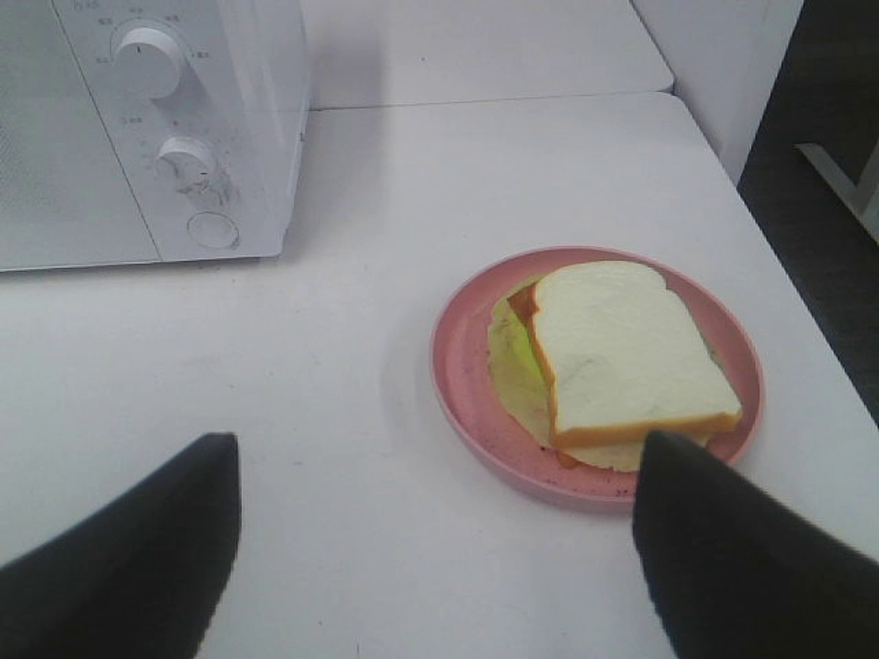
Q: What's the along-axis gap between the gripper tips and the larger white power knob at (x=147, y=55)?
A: 32.6 centimetres
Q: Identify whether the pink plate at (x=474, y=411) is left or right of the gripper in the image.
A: right
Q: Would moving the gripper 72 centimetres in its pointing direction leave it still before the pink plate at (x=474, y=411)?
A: no
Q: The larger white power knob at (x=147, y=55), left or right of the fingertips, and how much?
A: 16.2 centimetres left
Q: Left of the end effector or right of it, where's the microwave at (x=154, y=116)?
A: left
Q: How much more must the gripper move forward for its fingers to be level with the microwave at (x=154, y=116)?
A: 36.1 centimetres
